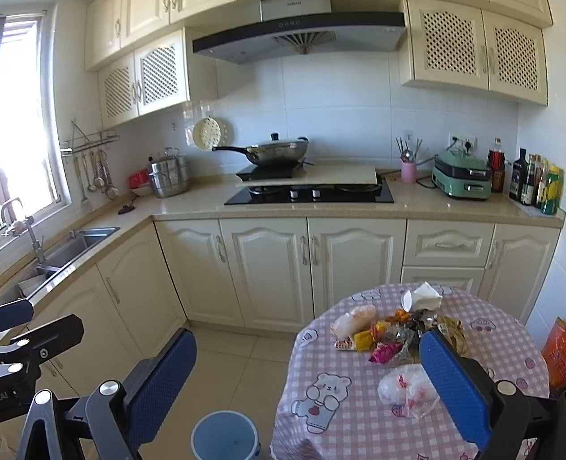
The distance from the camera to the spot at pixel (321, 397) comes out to 432 millimeters.
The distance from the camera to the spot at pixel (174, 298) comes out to 1512 millimeters.
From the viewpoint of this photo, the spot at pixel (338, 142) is 1504 millimeters away.
